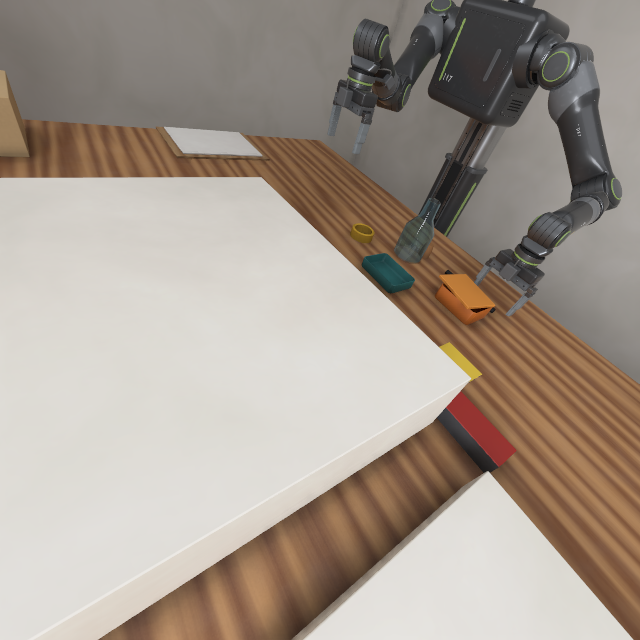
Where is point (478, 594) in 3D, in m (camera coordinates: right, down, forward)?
(0.179, 0.310, 0.365)

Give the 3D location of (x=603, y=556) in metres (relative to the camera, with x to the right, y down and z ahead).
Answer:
(0.438, 0.365, 0.499)

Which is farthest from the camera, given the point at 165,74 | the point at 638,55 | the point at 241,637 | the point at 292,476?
the point at 165,74

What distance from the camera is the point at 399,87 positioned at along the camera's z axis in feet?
2.997

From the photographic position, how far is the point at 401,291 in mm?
867

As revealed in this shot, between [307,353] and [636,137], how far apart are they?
2278 millimetres

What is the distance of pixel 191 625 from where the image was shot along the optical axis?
0.339m

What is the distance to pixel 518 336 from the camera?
2.808 ft

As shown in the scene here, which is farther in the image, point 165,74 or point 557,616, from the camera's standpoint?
point 165,74

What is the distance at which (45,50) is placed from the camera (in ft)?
5.570

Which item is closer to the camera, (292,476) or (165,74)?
(292,476)

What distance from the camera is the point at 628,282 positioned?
182.2 centimetres

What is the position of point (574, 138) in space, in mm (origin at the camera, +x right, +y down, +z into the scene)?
(674, -481, 856)

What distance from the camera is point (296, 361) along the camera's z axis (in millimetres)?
423

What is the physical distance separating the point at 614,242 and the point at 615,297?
12.50 inches

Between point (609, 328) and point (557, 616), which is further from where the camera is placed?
point (609, 328)

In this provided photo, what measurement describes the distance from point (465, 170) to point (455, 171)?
0.146ft

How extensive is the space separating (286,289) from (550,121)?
2.309m

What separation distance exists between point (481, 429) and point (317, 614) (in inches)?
14.73

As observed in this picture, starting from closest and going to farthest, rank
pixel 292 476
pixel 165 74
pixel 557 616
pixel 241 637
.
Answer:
1. pixel 292 476
2. pixel 241 637
3. pixel 557 616
4. pixel 165 74

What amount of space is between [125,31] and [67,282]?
2.213m

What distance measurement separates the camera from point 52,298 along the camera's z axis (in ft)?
1.335

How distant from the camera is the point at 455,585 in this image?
1.200 ft
